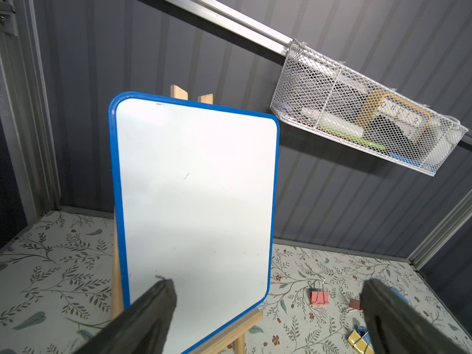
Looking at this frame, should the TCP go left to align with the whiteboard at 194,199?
yep
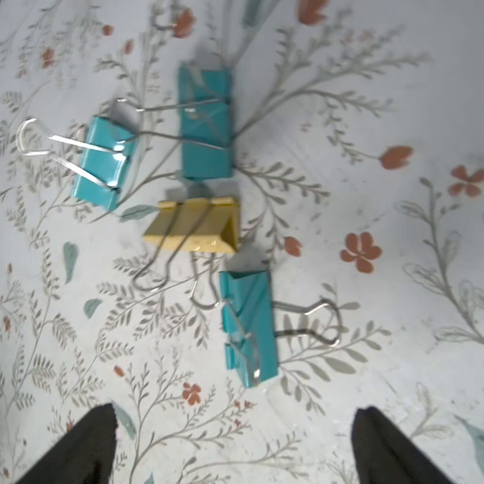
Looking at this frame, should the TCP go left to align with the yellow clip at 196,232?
yep
